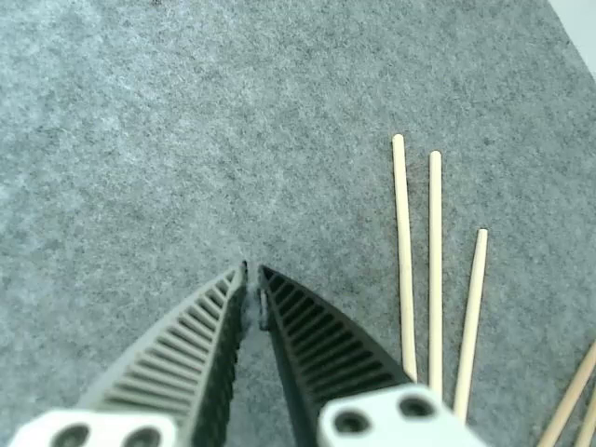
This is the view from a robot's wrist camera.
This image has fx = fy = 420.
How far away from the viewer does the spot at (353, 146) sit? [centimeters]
20.5 centimeters from the camera.
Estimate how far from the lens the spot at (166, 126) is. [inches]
About 6.7 inches.
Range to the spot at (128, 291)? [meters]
Maybe 0.152 meters.
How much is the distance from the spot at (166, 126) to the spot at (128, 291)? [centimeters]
About 6.7 centimeters, straight-line.
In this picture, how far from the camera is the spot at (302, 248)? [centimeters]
About 18.3 centimeters from the camera.
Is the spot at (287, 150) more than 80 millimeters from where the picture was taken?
yes
